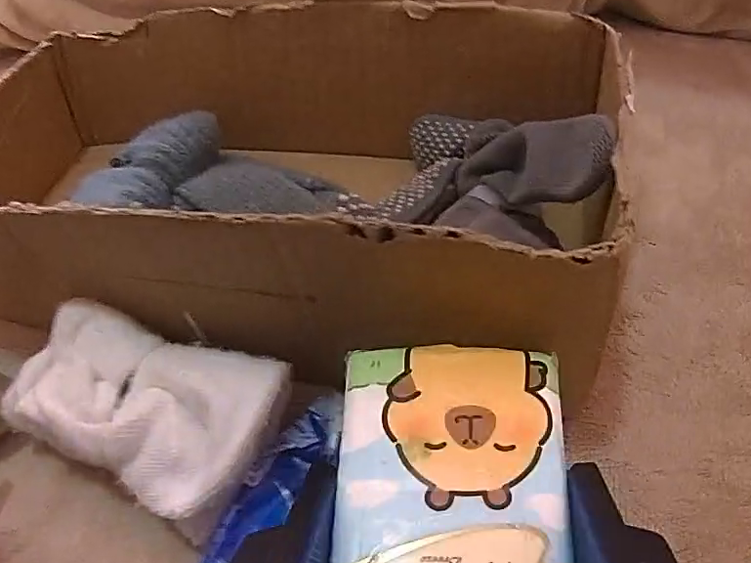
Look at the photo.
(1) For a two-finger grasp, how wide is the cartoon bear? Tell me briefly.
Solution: The cartoon bear is roughly 33 mm across.
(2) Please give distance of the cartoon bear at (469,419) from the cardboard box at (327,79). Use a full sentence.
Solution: The distance of the cartoon bear at (469,419) from the cardboard box at (327,79) is about 163 mm.
